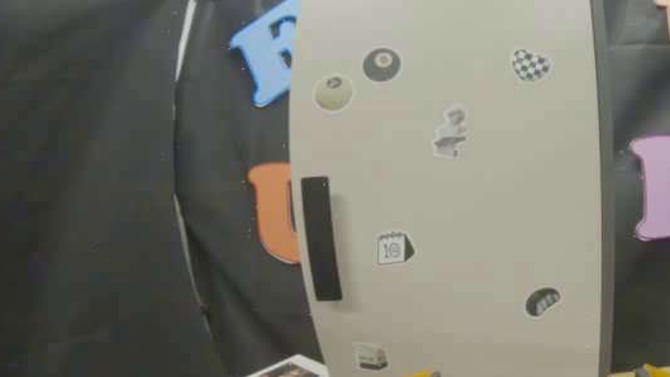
Q1. Estimate the distance from the camera to the spot at pixel 342,190. Answer in inches.
A1. Roughly 18.5 in.

Q2. Give the depth of the black vertical handle @ 319,238 relative to the camera. Answer in inches.
A2. Roughly 18.7 in.

Q3. Tell me how far into the scene the tall pale grey shoe cabinet @ 464,197 sits, measured from the camera. Answer in inches.
A3. Roughly 17.6 in.

Q4. How far is the tall pale grey shoe cabinet @ 464,197 away from the black vertical handle @ 319,238, in inches?
A4. Roughly 6.9 in.

Q5. How far is the spot at pixel 637,300 to the spot at pixel 602,38, in inches?
A5. Roughly 32.9 in.

Q6. What is the depth separation between the spot at pixel 602,38 and the spot at pixel 255,165, the farther of the two, in inches?
A6. Roughly 31.7 in.

Q7. Kindly provide the distance between the spot at pixel 255,165 and the spot at pixel 428,270. Answer in inches.
A7. Roughly 33.2 in.

